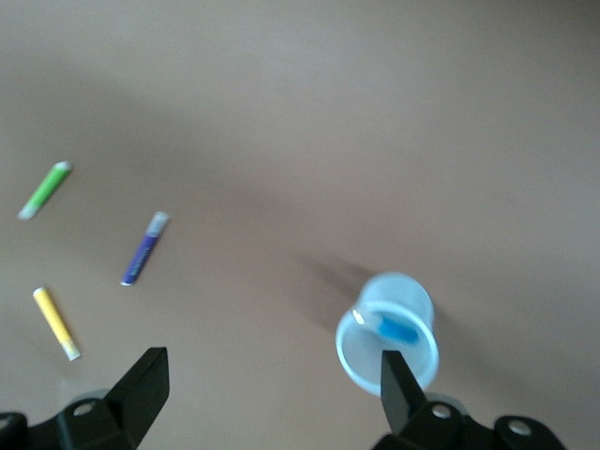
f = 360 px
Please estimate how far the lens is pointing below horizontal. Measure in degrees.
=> 68°
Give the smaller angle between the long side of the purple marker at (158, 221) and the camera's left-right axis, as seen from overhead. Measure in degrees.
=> 59°
